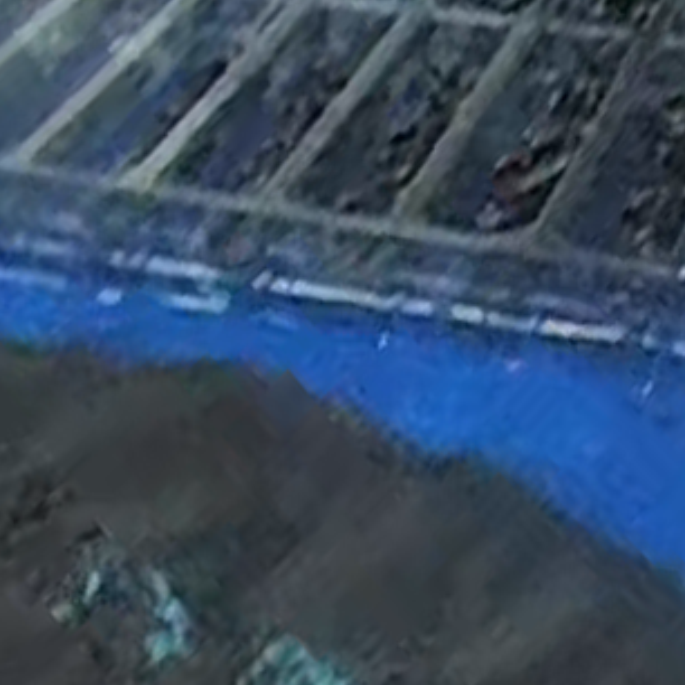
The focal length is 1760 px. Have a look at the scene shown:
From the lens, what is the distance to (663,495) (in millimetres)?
624

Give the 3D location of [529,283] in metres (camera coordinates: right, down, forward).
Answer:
(0.066, -0.021, 0.626)

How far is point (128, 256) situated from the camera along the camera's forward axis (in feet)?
2.232

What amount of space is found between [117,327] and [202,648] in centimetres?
20.9

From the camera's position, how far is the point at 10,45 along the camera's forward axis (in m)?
0.805

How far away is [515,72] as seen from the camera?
0.731 meters

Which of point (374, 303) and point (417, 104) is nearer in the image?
point (374, 303)

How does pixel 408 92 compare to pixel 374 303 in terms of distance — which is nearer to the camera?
pixel 374 303

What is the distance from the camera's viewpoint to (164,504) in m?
0.588

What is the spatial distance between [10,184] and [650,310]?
0.251m

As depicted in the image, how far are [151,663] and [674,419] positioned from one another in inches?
8.13

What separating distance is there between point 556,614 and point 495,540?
0.035 meters

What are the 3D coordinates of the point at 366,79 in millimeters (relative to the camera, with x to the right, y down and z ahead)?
(9, -107, 718)

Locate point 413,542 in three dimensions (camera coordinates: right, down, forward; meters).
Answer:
(0.023, 0.063, 0.568)

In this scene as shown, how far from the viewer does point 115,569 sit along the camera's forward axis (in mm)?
566

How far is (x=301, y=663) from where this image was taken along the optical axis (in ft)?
1.719

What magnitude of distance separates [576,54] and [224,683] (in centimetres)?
32.9

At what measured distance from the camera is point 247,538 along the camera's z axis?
57.7cm

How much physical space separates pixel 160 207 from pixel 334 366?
9.0 centimetres

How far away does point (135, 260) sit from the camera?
0.680 meters
